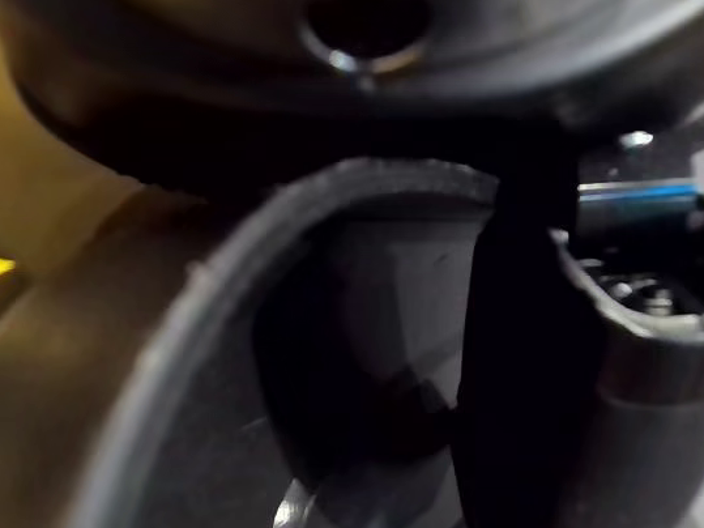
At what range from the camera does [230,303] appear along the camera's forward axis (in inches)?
2.45

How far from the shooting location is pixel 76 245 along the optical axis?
0.078 meters

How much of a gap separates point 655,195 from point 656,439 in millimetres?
30

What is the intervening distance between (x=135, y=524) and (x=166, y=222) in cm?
4.8

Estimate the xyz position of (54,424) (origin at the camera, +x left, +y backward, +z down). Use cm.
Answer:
(4.8, -6.3, 2.6)

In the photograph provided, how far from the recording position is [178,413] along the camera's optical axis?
64 mm

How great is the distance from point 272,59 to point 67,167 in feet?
0.180

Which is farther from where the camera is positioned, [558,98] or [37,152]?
[37,152]

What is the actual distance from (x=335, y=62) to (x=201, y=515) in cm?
7.6

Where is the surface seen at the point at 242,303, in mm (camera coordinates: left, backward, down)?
(18, -65, 7)

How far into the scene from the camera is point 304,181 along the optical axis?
0.059 m

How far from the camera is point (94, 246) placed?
0.067 metres

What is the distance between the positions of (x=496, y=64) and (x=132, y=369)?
0.204 ft

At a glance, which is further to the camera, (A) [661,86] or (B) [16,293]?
(B) [16,293]

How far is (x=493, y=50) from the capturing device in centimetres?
4.4

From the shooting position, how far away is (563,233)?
49 mm

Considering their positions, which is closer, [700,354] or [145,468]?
[700,354]

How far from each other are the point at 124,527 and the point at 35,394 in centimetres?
2.8

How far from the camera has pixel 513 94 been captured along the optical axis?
46mm

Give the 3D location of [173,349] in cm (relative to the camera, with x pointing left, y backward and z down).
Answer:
(2.3, -5.2, 1.1)

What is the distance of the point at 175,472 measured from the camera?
0.216ft
